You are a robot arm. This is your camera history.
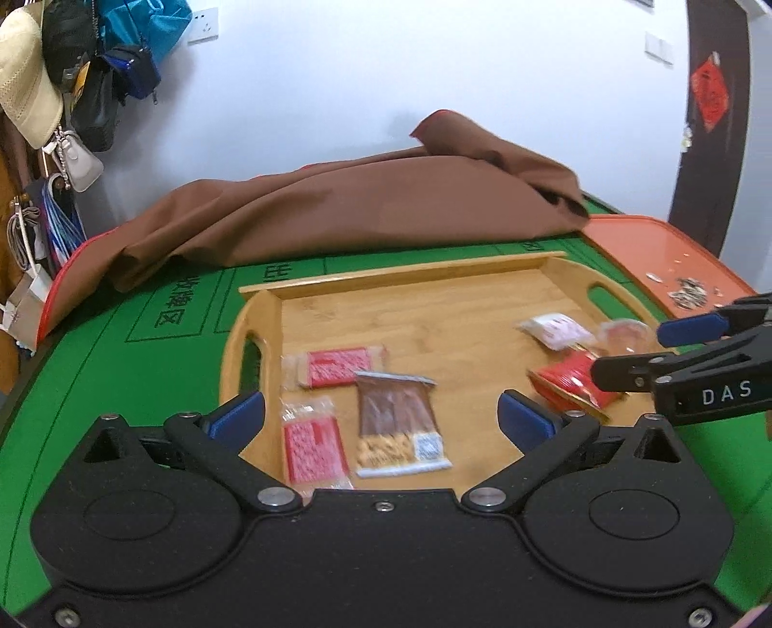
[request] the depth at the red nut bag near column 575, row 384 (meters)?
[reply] 0.199 m
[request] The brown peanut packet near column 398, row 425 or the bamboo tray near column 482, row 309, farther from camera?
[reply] The bamboo tray
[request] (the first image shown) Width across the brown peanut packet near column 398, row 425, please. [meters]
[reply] 0.047 m
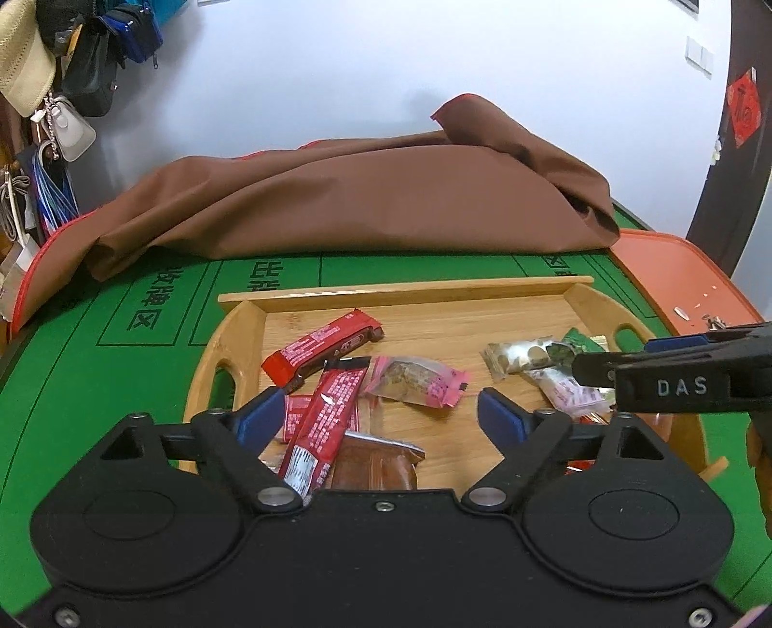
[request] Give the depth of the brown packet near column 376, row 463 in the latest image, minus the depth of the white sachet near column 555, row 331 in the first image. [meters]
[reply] -0.083 m
